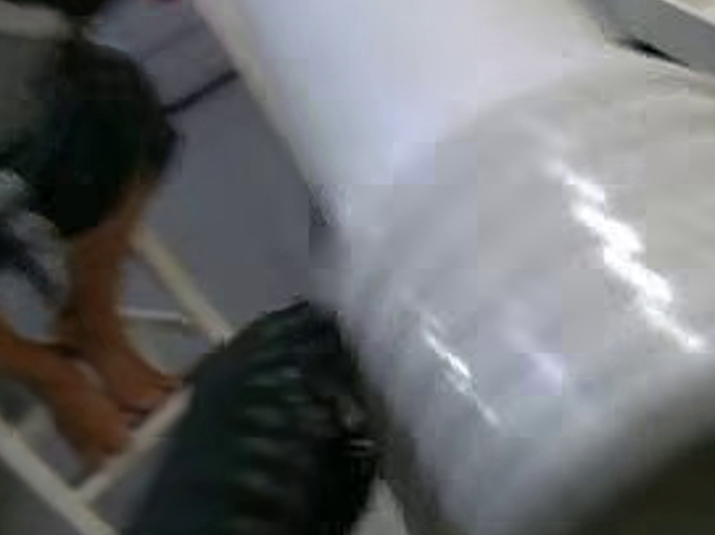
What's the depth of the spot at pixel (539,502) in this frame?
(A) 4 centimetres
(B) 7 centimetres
B
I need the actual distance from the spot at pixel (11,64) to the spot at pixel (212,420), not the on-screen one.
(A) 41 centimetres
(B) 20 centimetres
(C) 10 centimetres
B
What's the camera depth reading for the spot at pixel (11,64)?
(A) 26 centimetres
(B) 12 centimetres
A
